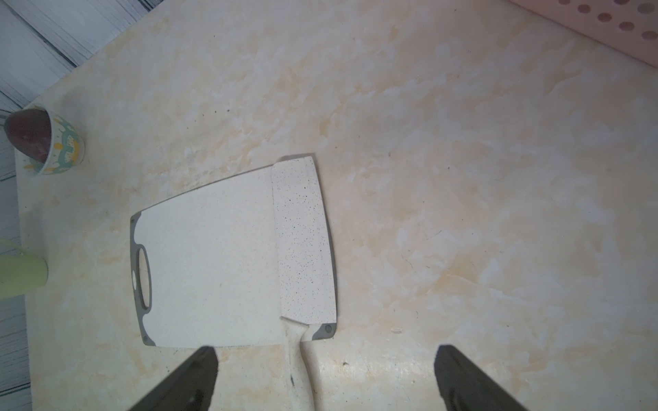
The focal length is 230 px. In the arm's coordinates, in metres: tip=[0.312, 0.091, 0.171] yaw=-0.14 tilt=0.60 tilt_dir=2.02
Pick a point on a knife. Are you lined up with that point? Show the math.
Knife: at (304, 241)
Spot straight below the gripper: (380, 269)
Error right in the image: about -0.087 m
Error up in the image: about 0.023 m
Image right, in the arm's axes = (cos(yaw), sin(yaw)) = (cos(-0.14), sin(-0.14)) = (0.990, -0.140)
Image up, in the arm's axes = (-sin(yaw), cos(yaw)) = (0.140, 0.990)
Move = error right * image right + error up * image up = -0.087 * (0.990, -0.140) + 0.023 * (0.140, 0.990) = (-0.083, 0.035) m
New position = tip + move = (0.312, 0.091) + (-0.083, 0.035) = (0.229, 0.126) m
Length of the move = sqrt((-0.083)^2 + 0.035^2) = 0.090 m
Lined up (within 0.02 m)? 0.090 >= 0.02, so no
